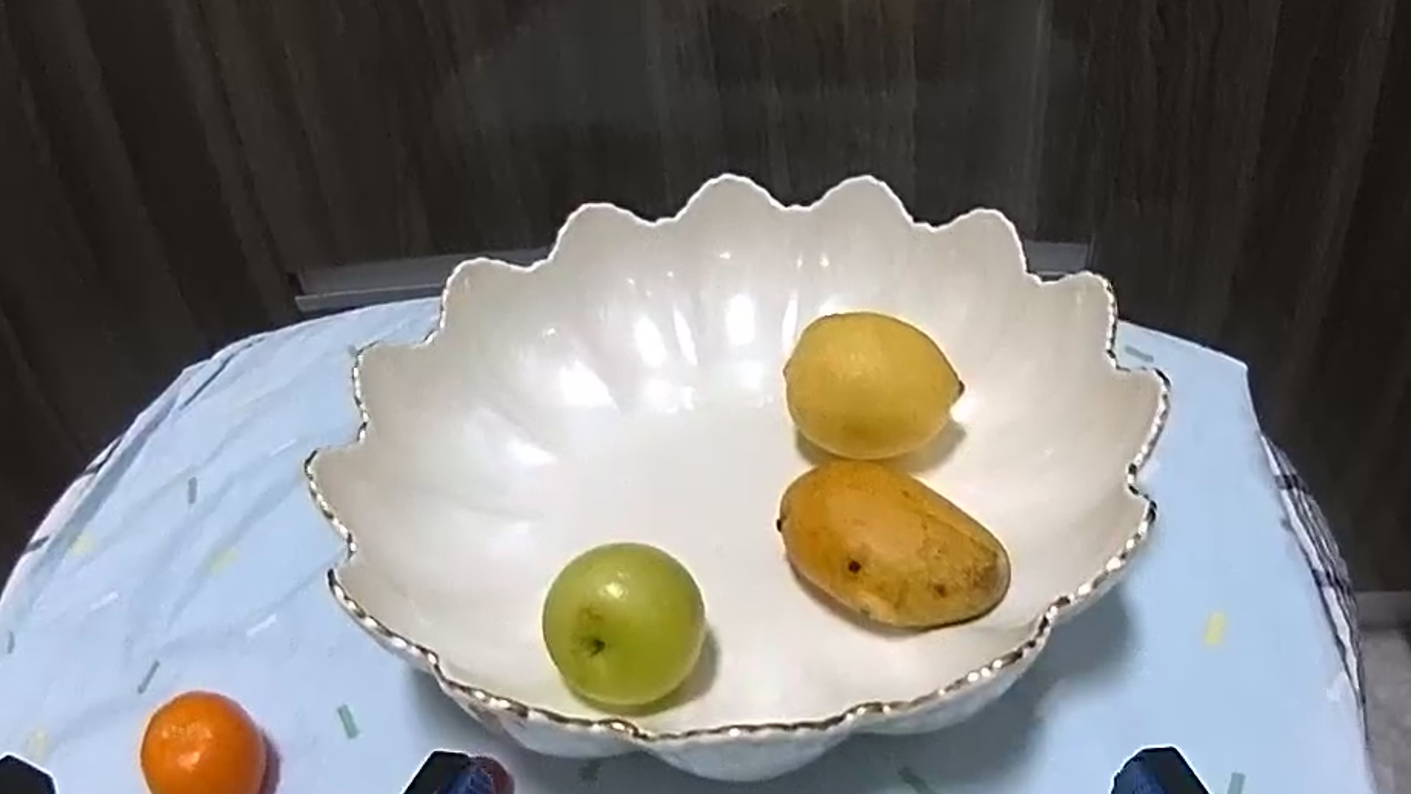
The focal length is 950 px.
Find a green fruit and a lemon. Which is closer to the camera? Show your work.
Green fruit: pixel (620, 622), depth ~ 26.4 cm
Lemon: pixel (868, 379), depth ~ 32.9 cm
Compare the depths: 26.4 < 32.9
Answer: green fruit
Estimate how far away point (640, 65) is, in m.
0.520
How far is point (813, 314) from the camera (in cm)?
40.3
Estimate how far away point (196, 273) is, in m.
0.637
